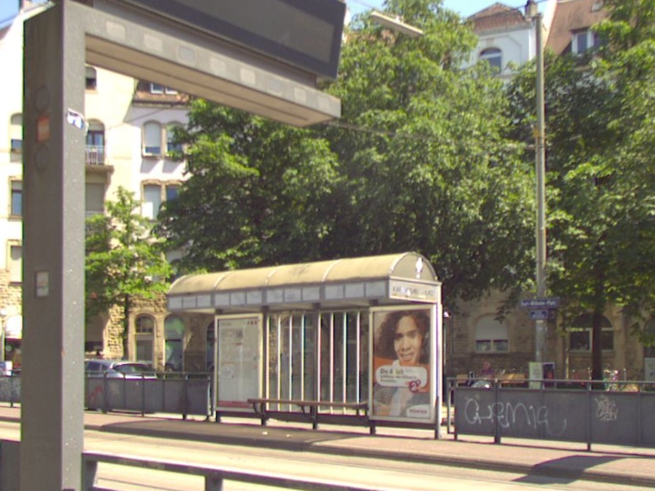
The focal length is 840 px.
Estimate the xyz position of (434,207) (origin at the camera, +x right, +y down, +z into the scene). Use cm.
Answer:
(306, -105, 2464)

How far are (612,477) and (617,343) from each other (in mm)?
32795

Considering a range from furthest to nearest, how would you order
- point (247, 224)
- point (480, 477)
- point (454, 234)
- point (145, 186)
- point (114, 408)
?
point (145, 186) > point (247, 224) > point (454, 234) > point (114, 408) > point (480, 477)

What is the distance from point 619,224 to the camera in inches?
836

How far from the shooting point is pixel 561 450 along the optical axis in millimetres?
11949

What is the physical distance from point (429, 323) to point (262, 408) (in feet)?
13.1

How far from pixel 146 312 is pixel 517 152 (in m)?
27.1

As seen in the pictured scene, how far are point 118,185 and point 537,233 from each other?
1070 inches

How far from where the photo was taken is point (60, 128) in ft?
10.5

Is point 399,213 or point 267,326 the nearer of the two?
point 267,326

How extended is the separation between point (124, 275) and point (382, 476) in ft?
107

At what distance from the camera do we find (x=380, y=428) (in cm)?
1395

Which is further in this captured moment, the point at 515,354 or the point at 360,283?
the point at 515,354

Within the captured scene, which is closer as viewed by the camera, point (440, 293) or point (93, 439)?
point (440, 293)

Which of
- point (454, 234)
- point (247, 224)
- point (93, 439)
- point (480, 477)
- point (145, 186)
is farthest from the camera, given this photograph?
point (145, 186)

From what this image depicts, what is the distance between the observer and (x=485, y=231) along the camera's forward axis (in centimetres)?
2312

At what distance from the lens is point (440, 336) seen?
13.4 meters

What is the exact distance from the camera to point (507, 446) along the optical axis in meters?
12.6

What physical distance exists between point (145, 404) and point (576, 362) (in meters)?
28.5

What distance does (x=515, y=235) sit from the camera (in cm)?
2398

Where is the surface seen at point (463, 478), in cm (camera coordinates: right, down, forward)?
(167, 277, 1011)

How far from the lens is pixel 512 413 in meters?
12.5

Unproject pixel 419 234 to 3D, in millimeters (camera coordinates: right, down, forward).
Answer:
(2815, -309, 26191)
